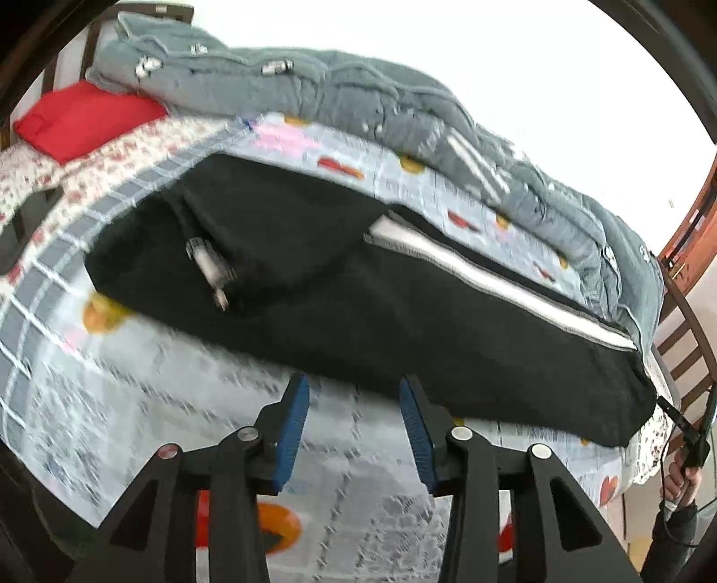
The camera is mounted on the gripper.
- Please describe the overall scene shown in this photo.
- The photo shows a bed with a patterned covering, on which a black garment with a white stripe is laid out. A thick, bundled quilt lies along the far side, and a red cushion is visible at the upper left. Two gripper fingers with blue tips extend into the foreground, and a hand holding a dark device is visible at the right edge.
- What is the depth value of point x=327, y=167 in centimeters?
- 39.0 cm
- From the viewpoint of this shot, is the black pants at pixel x=381, y=314 under 30 cm away? Return a boolean.
- true
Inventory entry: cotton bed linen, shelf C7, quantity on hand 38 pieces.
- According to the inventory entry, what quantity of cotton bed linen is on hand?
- The quantity of cotton bed linen on hand is 38 pieces.
- What is the depth value of the grey quilt at pixel x=359, y=98 in centimeters?
- 44.5 cm
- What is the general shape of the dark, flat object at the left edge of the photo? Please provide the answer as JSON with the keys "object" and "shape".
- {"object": "dark flat object at the left edge", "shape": "rectangular"}
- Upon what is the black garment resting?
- On a patterned bed covering.
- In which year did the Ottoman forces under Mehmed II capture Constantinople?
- The Ottoman forces under Mehmed II captured Constantinople in 1453.
